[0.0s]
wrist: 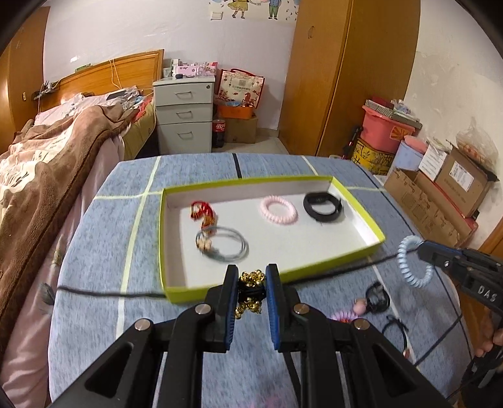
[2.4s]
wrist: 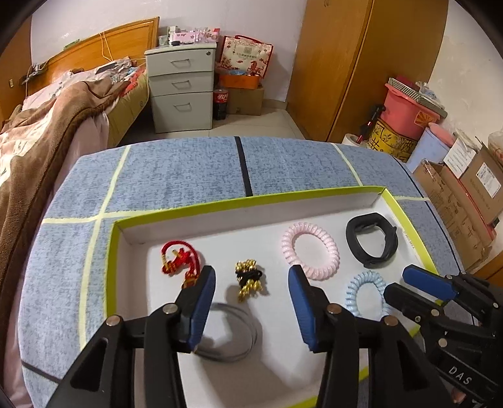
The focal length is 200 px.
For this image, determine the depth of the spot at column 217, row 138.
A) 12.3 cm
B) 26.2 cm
B
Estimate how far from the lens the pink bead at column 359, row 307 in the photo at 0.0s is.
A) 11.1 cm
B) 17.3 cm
B
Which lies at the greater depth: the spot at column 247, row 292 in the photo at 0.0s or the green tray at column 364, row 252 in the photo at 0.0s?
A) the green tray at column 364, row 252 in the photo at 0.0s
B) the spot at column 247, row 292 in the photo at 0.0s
A
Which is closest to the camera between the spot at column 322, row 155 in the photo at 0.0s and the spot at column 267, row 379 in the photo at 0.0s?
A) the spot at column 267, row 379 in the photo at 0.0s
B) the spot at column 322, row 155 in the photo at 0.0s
A
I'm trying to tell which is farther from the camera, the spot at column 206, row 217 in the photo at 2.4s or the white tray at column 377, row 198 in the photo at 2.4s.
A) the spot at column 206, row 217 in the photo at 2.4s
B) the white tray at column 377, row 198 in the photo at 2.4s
B
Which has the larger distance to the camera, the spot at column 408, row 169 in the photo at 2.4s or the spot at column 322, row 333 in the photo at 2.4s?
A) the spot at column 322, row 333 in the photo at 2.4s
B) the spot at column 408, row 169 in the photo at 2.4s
B
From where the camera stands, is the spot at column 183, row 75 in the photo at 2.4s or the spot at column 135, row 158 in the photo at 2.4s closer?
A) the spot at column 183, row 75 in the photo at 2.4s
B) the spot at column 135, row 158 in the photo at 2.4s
B
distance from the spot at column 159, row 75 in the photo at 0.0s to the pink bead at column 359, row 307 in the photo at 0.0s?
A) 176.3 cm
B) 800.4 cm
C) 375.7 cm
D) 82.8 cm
A
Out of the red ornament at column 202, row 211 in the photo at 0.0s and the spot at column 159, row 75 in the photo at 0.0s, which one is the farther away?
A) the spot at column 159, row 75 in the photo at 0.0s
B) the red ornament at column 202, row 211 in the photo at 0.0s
A
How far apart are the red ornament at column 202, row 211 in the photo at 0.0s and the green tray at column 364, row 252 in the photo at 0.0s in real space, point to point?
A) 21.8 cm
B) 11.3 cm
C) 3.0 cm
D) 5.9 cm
A
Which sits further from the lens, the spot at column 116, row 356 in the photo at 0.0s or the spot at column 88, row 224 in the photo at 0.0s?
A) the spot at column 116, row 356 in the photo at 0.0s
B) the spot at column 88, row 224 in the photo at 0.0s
B
